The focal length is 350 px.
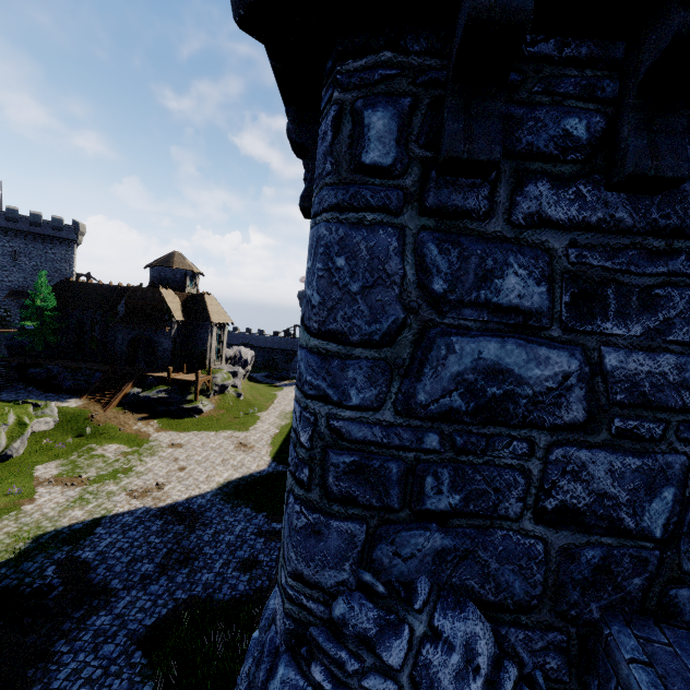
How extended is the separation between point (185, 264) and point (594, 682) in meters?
46.9

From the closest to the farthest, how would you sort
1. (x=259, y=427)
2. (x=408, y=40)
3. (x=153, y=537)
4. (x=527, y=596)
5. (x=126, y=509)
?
(x=408, y=40), (x=527, y=596), (x=153, y=537), (x=126, y=509), (x=259, y=427)

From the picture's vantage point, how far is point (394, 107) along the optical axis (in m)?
2.08

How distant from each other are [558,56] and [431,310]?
163cm

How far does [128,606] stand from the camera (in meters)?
13.8

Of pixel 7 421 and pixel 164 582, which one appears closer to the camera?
pixel 164 582

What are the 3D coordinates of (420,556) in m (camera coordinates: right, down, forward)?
(0.49, 1.37, 2.27)

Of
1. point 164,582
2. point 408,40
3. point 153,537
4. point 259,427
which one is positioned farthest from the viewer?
point 259,427

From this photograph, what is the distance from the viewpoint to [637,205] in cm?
208

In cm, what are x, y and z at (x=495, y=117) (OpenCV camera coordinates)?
(84, -127, 195)

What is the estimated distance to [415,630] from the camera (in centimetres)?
211

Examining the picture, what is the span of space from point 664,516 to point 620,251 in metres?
1.68

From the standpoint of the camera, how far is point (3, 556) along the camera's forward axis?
15.2 metres

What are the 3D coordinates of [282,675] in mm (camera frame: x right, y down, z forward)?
(-415, 2183, 2307)

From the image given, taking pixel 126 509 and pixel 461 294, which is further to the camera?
pixel 126 509

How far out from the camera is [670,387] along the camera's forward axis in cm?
215

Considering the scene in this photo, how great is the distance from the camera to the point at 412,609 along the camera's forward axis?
217 cm

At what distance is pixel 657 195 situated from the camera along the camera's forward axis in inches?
81.7

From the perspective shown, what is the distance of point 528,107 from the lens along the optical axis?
2060mm

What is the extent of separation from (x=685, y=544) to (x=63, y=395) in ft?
137

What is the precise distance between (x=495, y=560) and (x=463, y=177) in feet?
7.90

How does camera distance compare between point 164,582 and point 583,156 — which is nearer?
point 583,156

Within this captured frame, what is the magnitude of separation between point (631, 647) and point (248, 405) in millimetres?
43059
